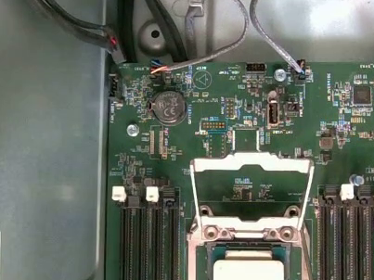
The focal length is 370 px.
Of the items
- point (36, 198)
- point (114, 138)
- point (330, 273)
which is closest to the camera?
point (36, 198)

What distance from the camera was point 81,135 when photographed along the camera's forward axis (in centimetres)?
21.4

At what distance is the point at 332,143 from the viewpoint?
0.731ft

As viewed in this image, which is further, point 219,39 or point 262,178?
point 219,39

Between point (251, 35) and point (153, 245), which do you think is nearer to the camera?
point (153, 245)

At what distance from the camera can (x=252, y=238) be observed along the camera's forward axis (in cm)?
22.1

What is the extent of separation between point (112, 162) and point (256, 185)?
9.4cm

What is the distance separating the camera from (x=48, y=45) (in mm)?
181

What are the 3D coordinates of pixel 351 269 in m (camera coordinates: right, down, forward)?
(0.100, 0.079, 0.209)

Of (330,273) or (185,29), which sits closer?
(330,273)

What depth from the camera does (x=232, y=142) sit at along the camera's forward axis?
0.764 ft

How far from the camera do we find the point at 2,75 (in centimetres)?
14.8

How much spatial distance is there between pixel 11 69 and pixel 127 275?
5.56 inches

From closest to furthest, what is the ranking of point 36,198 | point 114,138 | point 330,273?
point 36,198 < point 330,273 < point 114,138

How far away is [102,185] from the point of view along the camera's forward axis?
0.238 m

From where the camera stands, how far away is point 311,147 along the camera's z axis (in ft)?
0.738

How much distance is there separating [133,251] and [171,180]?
0.051m

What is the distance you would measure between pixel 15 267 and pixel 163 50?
0.166 m

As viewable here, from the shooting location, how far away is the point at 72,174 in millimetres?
202

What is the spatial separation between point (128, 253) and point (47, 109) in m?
0.104

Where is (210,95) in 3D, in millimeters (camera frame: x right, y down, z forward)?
(15, -28, 238)

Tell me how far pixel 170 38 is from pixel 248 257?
15.3 centimetres

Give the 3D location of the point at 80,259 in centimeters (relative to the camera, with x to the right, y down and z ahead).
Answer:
(-5.9, 6.7, 20.9)
